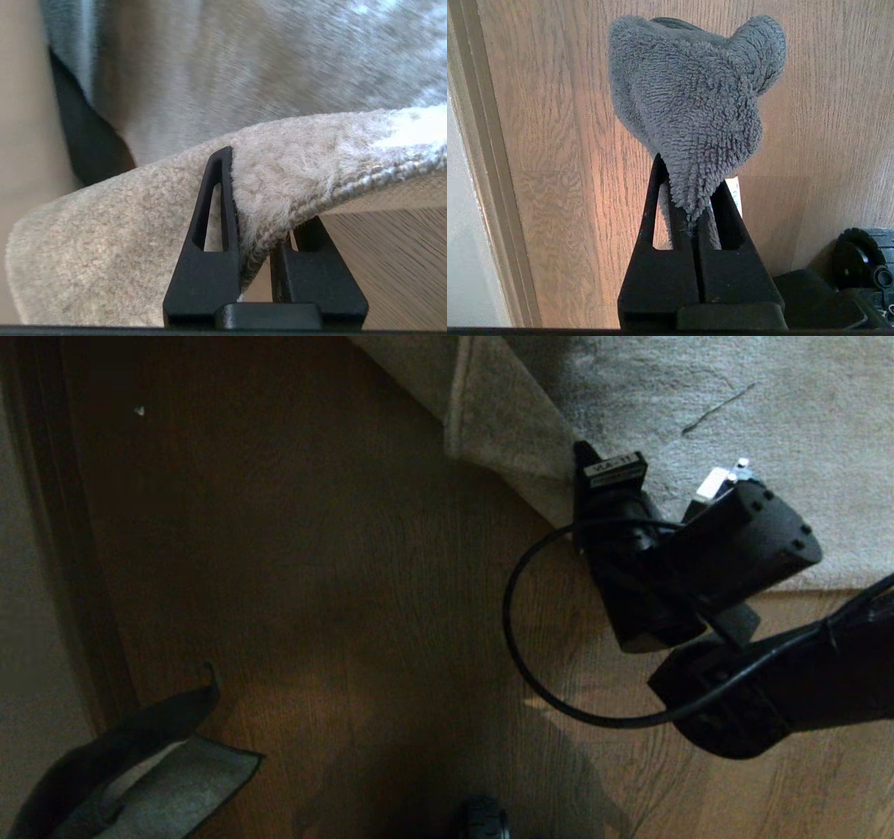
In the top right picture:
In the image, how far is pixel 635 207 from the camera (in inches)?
20.33

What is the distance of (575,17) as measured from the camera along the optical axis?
1.327 feet

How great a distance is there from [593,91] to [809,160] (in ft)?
1.17

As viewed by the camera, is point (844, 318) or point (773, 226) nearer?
point (844, 318)

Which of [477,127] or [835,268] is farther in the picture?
[835,268]

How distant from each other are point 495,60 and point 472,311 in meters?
0.37

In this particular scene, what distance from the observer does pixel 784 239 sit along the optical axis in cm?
55.0

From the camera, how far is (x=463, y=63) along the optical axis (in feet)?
1.25

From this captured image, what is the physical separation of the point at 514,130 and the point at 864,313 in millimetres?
526

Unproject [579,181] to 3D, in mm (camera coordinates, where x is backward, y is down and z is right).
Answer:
(-492, 21, -150)

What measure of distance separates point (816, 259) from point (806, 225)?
0.08 m

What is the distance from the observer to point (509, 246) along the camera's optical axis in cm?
49.7

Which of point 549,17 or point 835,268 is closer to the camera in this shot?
point 549,17

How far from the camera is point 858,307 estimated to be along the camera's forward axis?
0.36 m

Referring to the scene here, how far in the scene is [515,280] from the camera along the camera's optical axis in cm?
52.2

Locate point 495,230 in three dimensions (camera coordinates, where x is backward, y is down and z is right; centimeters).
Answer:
(-46.3, 9.9, -27.7)

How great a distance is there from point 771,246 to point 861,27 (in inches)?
14.57

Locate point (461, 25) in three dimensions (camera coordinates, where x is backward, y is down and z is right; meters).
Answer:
(-0.374, -0.182, -0.267)

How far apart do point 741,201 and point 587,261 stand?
0.30 meters

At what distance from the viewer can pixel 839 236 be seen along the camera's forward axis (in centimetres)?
54.4

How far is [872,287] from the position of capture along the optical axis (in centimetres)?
41.7
